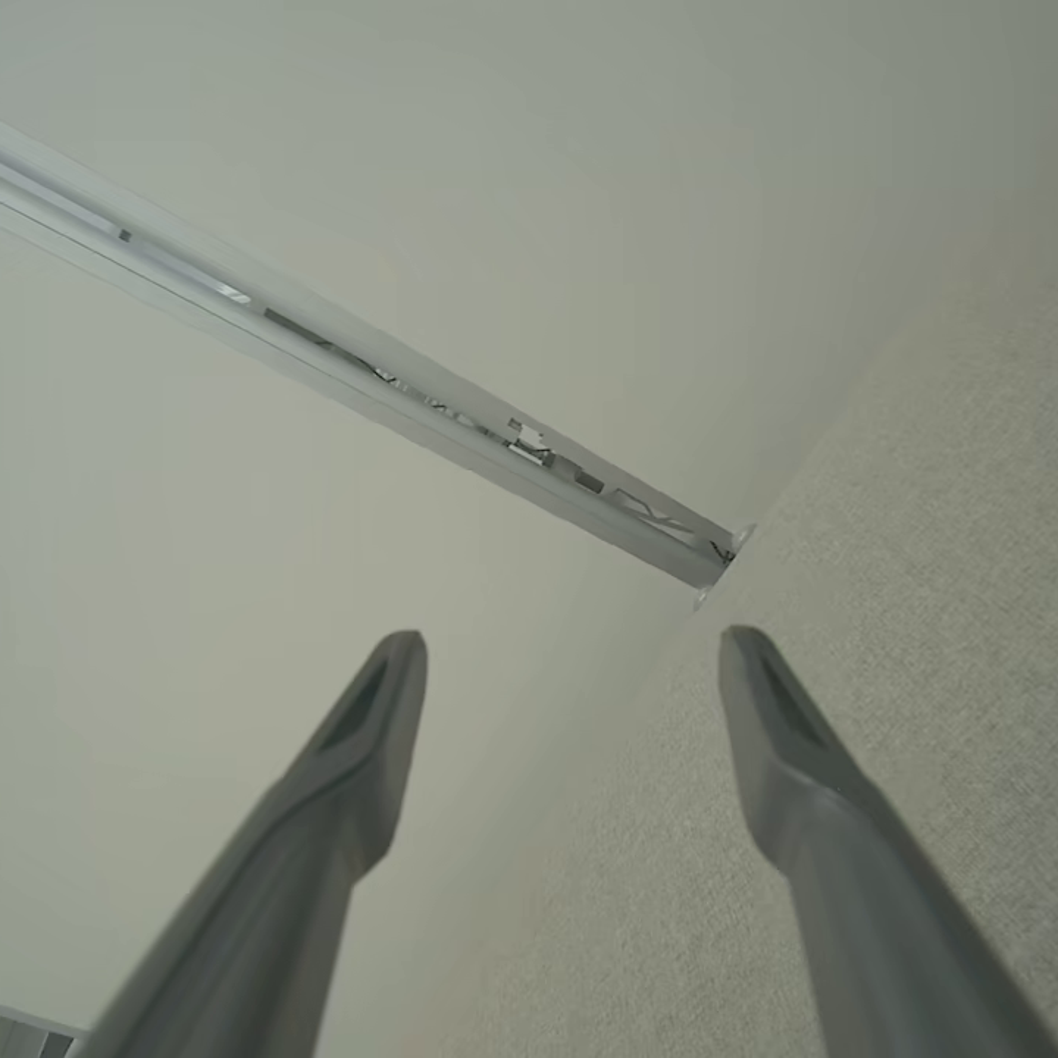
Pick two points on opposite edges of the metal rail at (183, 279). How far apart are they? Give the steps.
Actual size: about 7.4 cm
Edge pixels: (168, 309), (207, 233)
Apparent size = sqrt((207 - 168)^2 + (309 - 233)^2) = 85 px
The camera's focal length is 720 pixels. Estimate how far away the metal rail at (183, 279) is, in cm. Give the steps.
Distance from the camera = focal length * actual size / apparent size = 720 * 7.4 / 85 = 62.7 cm
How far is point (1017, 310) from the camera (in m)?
0.313
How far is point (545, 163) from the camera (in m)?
0.608
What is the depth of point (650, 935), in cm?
31.4
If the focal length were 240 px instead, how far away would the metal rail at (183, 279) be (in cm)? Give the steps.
Distance from the camera = focal length * actual size / apparent size = 240 * 7.4 / 85 = 20.9 cm
